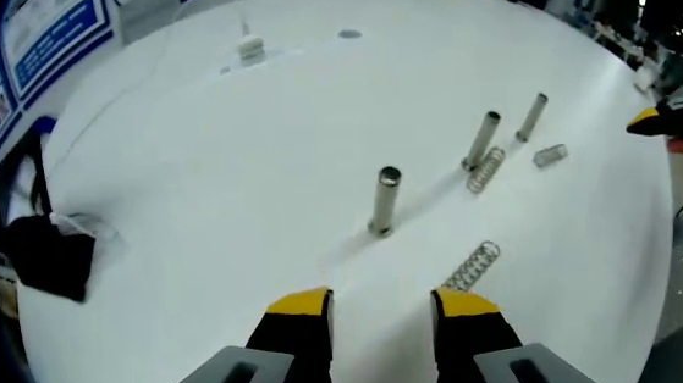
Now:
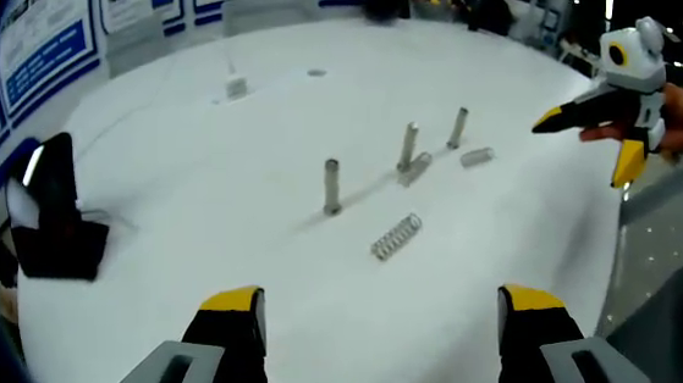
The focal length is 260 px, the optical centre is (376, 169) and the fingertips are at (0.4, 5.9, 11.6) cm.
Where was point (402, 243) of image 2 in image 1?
[479, 275]
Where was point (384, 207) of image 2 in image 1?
[450, 225]
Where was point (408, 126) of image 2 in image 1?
[488, 113]
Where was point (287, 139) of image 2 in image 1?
[315, 120]
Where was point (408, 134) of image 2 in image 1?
[486, 123]
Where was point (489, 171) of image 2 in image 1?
[563, 174]
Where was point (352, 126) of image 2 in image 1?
[399, 104]
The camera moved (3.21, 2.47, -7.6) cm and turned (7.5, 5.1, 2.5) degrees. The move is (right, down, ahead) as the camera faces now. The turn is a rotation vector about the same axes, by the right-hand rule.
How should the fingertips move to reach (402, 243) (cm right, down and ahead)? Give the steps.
Match in image 1: (479, 275)
Lens distortion: too large to triangulate
Depth ≈ 22.3 cm
Right of the camera ≈ 2.3 cm
Down from the camera ≈ 6.5 cm
From the fingertips = (right, down, depth) − fingertips = (2.3, 6.5, 22.3) − (0.4, 5.9, 11.6) = (1.9, 0.6, 10.7) cm
Between the fingers? no
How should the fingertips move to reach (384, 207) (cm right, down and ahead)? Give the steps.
Match in image 1: (450, 225)
Lens distortion: small
With the camera's turn undone = (450, 225) rotated by (-7.5, -5.1, -2.5) degrees = (431, 257)
Disparity in y = 257 − 207 = 50 px
Pixels from centre = 257 − 169 = 88 px
Depth = (focal length × move down − pixels from centre × move ahead) ÷ disparity = (260 × 2.47 − 88 × (-7.6)) ÷ 50 = (642.2 − (-668.8)) ÷ 50 = 1311 ÷ 50 = 26.2 cm
Right of the camera = (x − centre x) × depth ÷ focal length = (384 − 376) × 26.2 ÷ 260 = 0.8 cm
Down from the camera = (y − centre y) × depth ÷ focal length = (207 − 169) × 26.2 ÷ 260 = 3.8 cm
From the fingertips = (right, down, depth) − fingertips = (0.8, 3.8, 26.2) − (0.4, 5.9, 11.6) = (0.4, -2.1, 14.6) cm
Between the fingers? no
